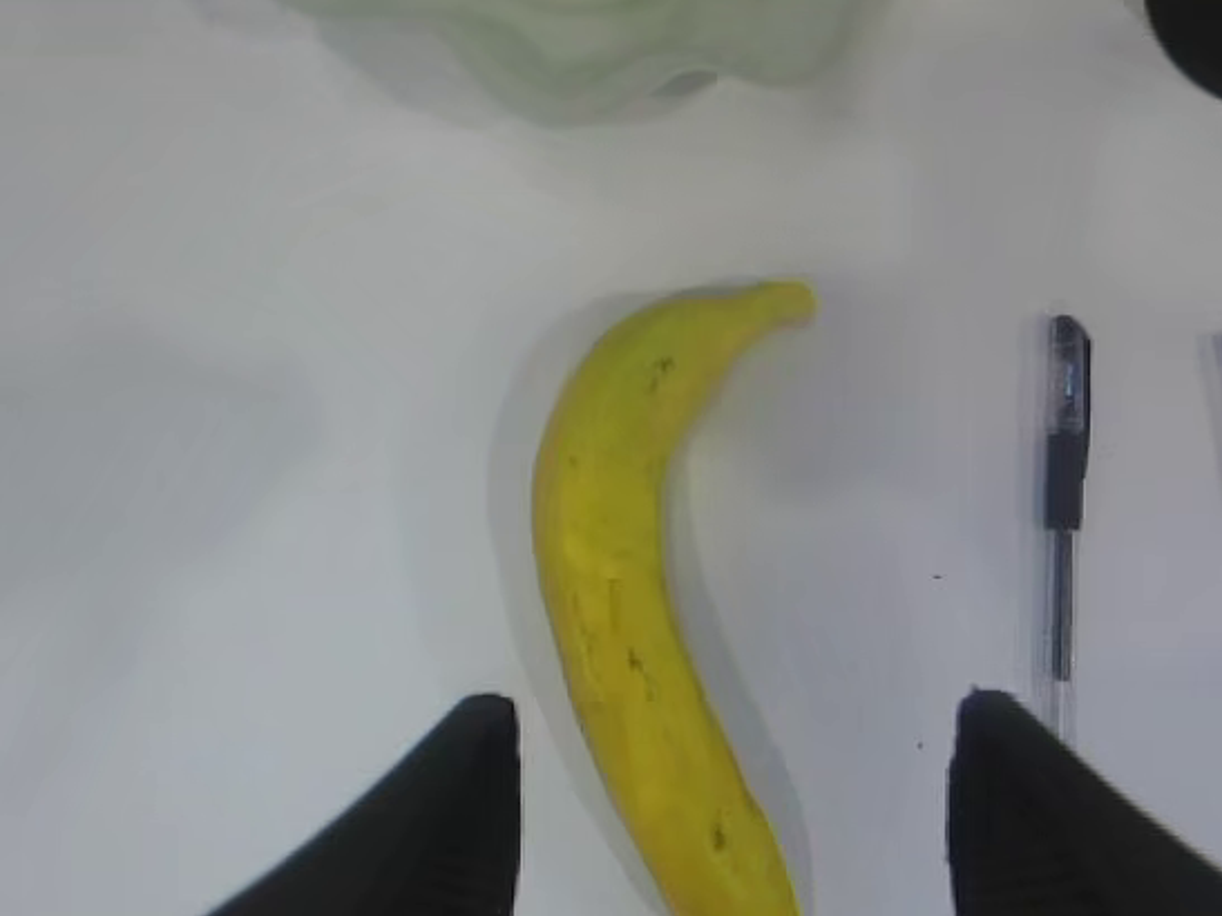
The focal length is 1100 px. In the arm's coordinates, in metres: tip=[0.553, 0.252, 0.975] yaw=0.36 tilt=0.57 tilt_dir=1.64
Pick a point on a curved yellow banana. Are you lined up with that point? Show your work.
Curved yellow banana: at (651, 631)
Going straight down, the gripper lands at: (610, 716)
Offset right in the image ~ 0.010 m
Offset up in the image ~ 0.021 m
Image right, in the arm's axes = (cos(yaw), sin(yaw)) = (cos(0.36), sin(0.36)) = (0.936, 0.352)
Image up, in the arm's axes = (-sin(yaw), cos(yaw)) = (-0.352, 0.936)
Move = offset right * image right + offset up * image up = 0.010 * (0.936, 0.352) + 0.021 * (-0.352, 0.936) = (0.002, 0.023) m
New position = tip + move = (0.553, 0.252) + (0.002, 0.023) = (0.555, 0.275) m
Distance to move = sqrt(0.002**2 + 0.023**2) = 0.023 m
Lined up (within 0.02 m)? 0.023 >= 0.02, so no
